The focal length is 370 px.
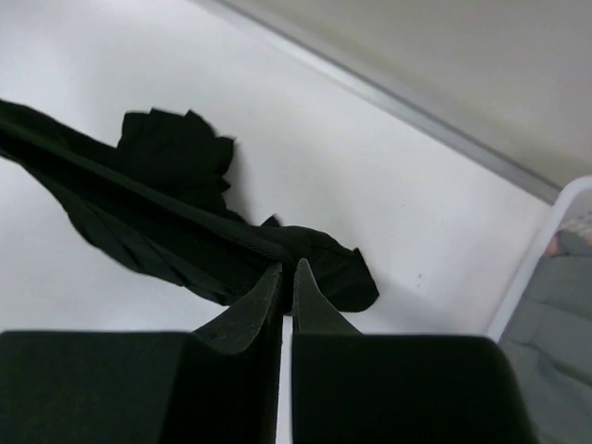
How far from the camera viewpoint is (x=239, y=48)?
551mm

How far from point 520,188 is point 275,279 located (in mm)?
489

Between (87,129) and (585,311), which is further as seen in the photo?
(87,129)

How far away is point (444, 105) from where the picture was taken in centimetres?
49.7

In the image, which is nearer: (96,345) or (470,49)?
(96,345)

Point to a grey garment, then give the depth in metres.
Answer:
(564, 305), 0.383 metres

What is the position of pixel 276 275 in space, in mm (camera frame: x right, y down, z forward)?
(-6, 17, 120)

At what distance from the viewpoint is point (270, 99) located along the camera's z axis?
0.54m

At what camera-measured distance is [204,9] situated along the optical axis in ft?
1.86

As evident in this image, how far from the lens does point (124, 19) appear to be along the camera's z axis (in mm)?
573

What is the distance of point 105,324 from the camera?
0.50m

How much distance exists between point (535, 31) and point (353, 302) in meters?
0.34

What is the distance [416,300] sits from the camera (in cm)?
47.6

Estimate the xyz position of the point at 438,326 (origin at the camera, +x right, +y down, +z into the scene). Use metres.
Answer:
(0.181, 0.133, 0.469)

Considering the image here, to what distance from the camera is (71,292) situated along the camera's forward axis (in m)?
0.51

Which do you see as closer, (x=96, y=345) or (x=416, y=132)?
(x=96, y=345)

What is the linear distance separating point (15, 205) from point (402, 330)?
22.16 inches

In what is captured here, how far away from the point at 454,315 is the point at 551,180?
0.23 m
